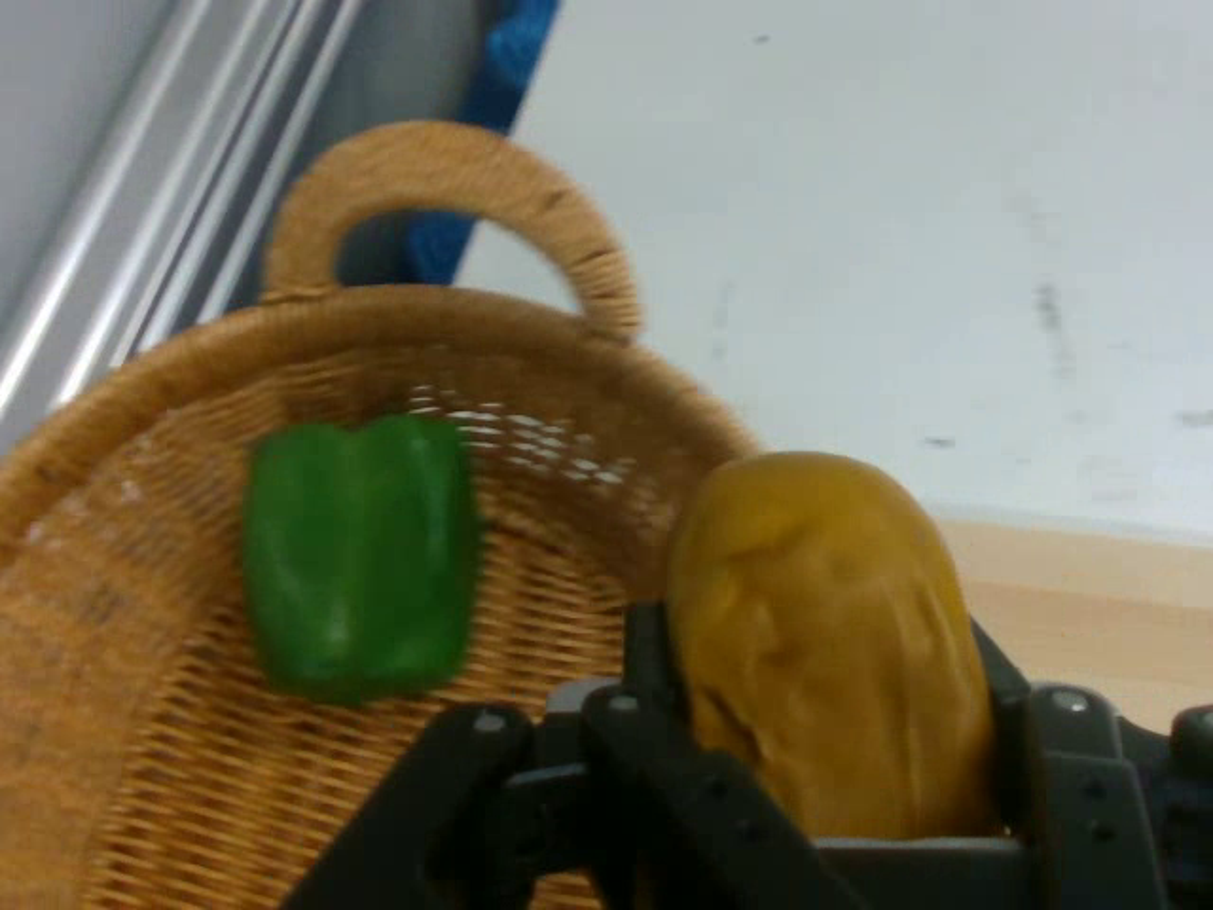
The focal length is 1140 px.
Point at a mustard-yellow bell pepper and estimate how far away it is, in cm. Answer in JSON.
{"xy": [834, 643], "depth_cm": 14.3}
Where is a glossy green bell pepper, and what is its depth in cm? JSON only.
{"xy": [355, 550], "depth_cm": 30.2}
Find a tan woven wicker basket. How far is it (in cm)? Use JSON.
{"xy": [114, 761], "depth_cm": 34.7}
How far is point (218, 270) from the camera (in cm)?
49.9
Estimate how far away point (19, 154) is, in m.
0.468
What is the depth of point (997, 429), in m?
0.379
